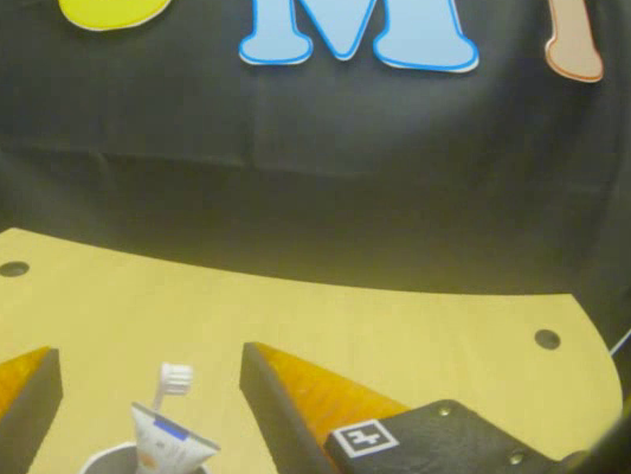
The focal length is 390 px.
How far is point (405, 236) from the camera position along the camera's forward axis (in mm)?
586

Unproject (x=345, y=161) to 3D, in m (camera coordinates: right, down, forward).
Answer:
(0.048, -0.123, 0.564)

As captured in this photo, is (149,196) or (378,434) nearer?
(378,434)

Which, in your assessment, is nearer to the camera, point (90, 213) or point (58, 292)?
point (58, 292)

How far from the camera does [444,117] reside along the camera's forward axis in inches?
20.06

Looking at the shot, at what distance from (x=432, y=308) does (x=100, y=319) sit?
46.8cm

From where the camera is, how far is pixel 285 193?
0.601 m

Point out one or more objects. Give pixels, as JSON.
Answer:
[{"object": "tube", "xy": [163, 460]}]

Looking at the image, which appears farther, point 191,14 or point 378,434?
point 191,14

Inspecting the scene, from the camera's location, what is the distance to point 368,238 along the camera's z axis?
59.8cm

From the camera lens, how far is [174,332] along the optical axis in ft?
1.411

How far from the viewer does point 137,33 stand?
53.5 cm

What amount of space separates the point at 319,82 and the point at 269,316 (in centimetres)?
38.3

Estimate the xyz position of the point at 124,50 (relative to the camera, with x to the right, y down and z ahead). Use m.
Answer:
(-0.318, -0.387, 0.545)

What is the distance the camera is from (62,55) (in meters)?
0.543

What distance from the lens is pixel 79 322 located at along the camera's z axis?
0.398 metres

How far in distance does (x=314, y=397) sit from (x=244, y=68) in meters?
0.567

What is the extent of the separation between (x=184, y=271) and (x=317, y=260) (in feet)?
0.709
